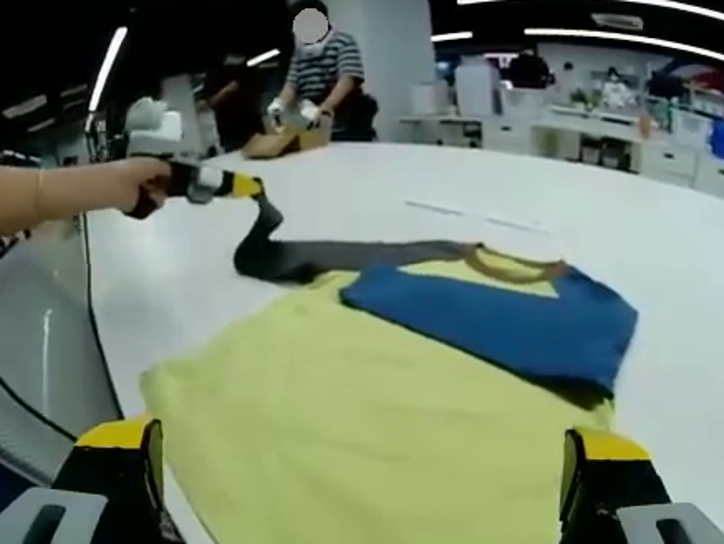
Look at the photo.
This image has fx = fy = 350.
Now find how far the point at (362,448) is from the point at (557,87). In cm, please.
619 centimetres

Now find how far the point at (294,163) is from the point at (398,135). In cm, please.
204 centimetres

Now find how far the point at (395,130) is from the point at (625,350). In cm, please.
306 centimetres

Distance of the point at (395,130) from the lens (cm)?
299 centimetres

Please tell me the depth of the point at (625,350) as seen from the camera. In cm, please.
25 centimetres

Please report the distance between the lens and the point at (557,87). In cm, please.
451 centimetres

